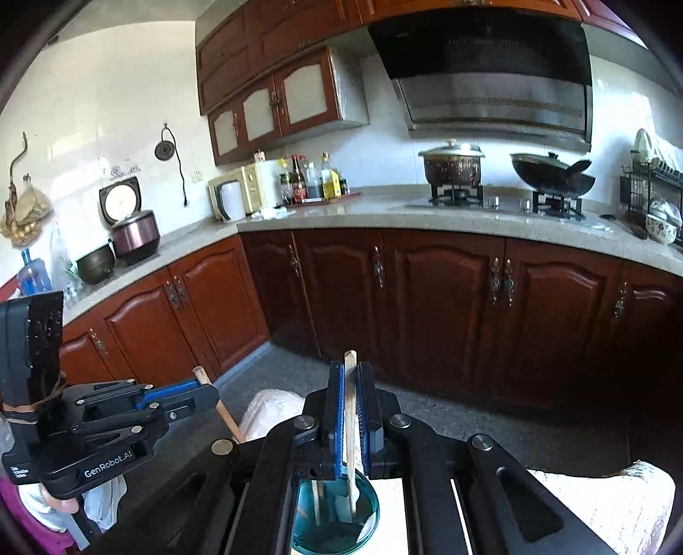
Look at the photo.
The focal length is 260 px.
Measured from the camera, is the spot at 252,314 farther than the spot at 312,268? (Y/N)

Y

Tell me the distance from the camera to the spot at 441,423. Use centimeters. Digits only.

96

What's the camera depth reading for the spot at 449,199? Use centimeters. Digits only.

89

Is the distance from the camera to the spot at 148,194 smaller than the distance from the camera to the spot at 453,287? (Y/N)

N

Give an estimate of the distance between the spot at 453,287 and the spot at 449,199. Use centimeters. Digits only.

36

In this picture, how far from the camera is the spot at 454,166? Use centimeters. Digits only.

74

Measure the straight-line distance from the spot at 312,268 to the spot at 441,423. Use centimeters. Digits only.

85

